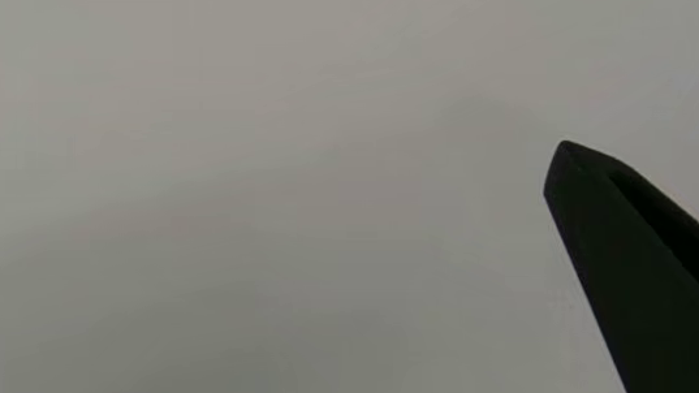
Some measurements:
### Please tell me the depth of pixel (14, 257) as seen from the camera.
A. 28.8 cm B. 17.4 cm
A

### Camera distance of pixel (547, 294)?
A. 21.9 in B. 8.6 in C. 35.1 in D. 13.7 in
D

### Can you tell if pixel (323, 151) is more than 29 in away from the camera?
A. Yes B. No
B

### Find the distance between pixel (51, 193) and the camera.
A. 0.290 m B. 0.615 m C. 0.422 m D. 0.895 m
A

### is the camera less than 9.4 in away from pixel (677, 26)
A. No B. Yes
A

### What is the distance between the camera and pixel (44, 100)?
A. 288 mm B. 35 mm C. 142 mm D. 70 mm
A

